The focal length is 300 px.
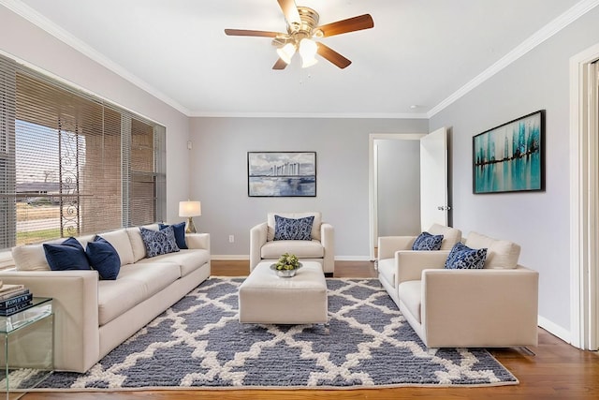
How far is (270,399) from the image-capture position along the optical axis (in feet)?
5.47

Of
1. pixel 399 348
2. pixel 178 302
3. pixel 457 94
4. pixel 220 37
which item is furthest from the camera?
pixel 457 94

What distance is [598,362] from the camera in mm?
2023

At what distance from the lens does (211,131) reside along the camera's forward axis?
5145 millimetres

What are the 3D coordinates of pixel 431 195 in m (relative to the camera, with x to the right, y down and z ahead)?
(2.04, -0.07, 4.60)

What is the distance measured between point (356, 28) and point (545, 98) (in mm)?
1815

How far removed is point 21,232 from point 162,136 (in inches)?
93.8

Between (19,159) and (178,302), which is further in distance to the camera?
(178,302)

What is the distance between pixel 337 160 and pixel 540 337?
11.5ft

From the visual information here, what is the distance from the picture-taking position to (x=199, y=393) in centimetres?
172

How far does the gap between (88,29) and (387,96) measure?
347cm

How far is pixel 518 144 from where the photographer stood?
9.32ft

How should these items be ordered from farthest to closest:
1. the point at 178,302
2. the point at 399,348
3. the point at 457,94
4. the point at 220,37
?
the point at 457,94
the point at 178,302
the point at 220,37
the point at 399,348

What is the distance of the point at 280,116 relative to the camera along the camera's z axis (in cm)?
509

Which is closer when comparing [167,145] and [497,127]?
[497,127]

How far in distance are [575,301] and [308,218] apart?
9.94 feet

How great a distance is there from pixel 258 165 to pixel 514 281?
3931 millimetres

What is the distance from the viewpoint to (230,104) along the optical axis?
4602mm

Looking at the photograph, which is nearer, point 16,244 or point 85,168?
point 16,244

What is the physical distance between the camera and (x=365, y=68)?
327 centimetres

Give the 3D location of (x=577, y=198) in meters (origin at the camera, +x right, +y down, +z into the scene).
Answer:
(2.06, -0.01, 2.21)

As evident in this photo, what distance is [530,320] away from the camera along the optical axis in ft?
6.72

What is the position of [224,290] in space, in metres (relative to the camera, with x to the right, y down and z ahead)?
(-0.88, 1.06, 3.49)
